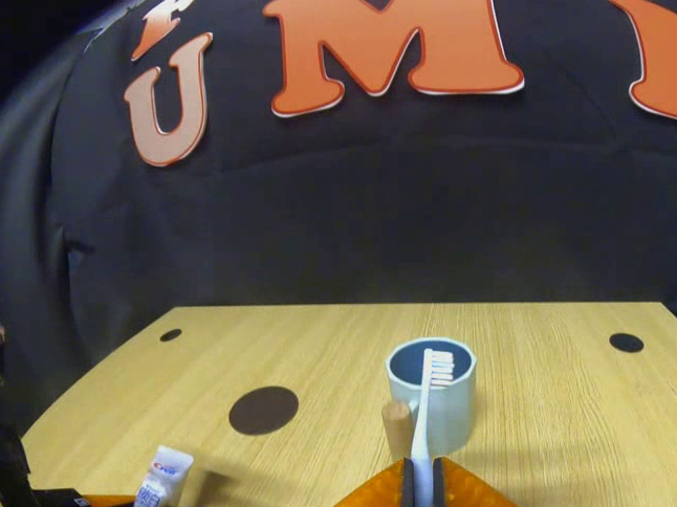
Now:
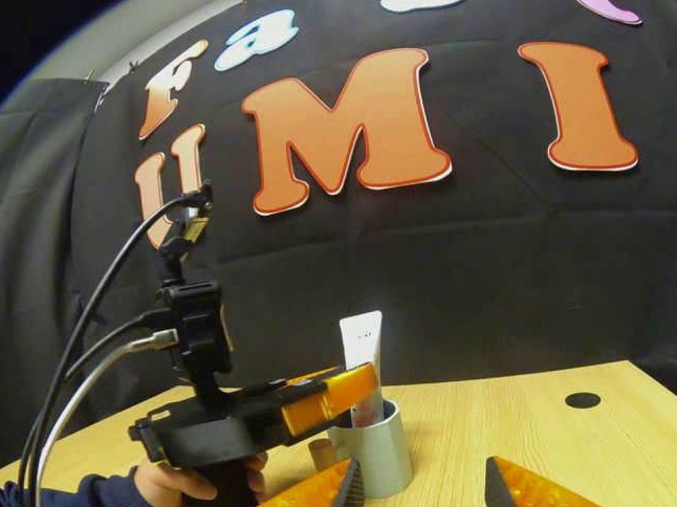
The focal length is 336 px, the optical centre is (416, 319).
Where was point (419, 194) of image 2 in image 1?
[481, 106]
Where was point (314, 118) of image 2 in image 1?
[357, 18]
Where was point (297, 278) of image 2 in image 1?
[324, 186]
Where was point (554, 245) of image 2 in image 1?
[619, 181]
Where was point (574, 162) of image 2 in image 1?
[654, 106]
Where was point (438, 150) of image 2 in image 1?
[510, 63]
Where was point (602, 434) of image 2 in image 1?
[650, 386]
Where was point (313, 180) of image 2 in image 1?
[351, 80]
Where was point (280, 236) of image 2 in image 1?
[304, 140]
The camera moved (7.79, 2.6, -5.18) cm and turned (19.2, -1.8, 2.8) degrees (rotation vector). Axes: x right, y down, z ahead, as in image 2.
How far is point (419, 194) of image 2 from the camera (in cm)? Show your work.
In image 1: (481, 106)
Lens distortion: too large to triangulate
Depth ≈ 47.0 cm
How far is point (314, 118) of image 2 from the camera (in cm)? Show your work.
In image 1: (357, 18)
Lens distortion: too large to triangulate
Depth ≈ 44.3 cm
